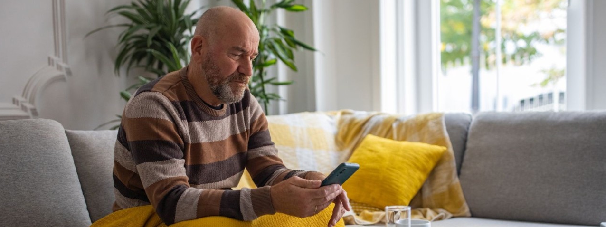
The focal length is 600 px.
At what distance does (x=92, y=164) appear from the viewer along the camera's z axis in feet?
6.42

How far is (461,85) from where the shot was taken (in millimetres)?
3332

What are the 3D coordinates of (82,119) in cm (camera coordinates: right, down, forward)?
(-97, 3, 266)

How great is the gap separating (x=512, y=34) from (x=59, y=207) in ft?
7.84

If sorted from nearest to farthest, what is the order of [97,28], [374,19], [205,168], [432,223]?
[205,168]
[432,223]
[97,28]
[374,19]

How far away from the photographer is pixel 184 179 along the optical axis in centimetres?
147

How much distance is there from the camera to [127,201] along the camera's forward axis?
1593mm

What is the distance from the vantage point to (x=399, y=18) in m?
3.34

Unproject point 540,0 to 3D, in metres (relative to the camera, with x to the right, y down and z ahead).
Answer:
(1.21, -0.58, 3.04)

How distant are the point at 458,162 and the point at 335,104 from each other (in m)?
1.10

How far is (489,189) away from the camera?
2367 mm

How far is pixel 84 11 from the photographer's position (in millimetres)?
2668

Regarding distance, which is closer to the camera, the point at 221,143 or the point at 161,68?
the point at 221,143

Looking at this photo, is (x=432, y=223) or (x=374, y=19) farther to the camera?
(x=374, y=19)

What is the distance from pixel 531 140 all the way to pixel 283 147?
0.99 meters

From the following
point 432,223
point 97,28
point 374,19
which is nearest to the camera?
point 432,223

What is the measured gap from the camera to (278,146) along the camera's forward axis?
97.6 inches

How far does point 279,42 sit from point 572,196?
59.9 inches

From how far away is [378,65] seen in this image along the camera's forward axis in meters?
3.26

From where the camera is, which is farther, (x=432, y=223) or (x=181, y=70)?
(x=432, y=223)

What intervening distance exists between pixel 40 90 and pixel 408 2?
77.5 inches

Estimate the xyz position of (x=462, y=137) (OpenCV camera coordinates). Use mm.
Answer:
(687, 105, 2560)

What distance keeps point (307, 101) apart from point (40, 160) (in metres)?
1.89
